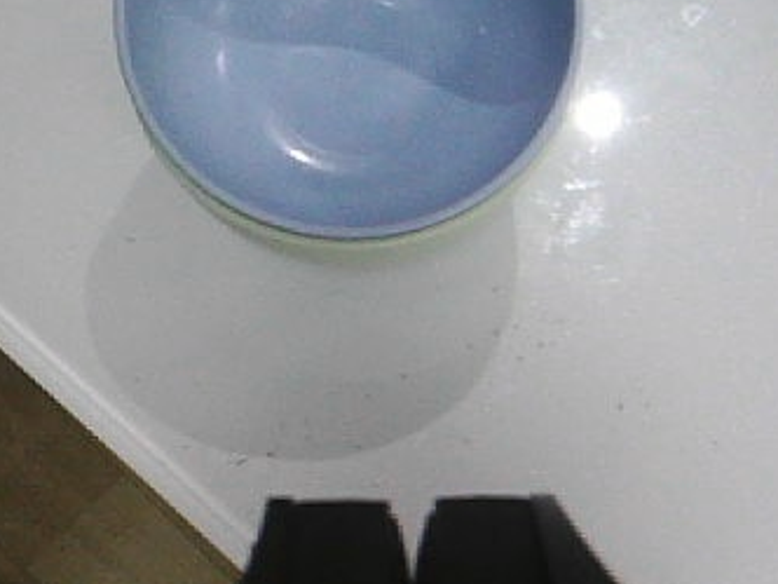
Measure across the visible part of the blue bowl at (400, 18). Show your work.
Physical size ≈ 13.4 cm
Edges: (118, 18), (575, 18)
Size in pixels = 575 - 118 = 457 px
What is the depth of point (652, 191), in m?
0.397
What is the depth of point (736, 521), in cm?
35.3
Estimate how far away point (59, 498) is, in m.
1.132
